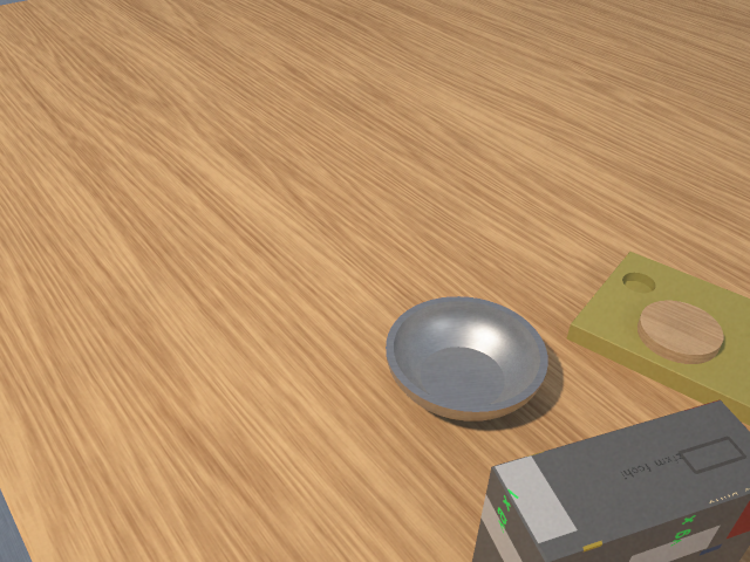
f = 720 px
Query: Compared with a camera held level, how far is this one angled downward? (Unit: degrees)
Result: 40°
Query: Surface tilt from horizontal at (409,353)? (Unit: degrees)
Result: 43°
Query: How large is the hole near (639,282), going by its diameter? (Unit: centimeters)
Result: 2 cm
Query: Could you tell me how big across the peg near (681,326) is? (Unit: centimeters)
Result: 4 cm
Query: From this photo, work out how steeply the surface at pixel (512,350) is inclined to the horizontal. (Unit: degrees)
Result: 44°
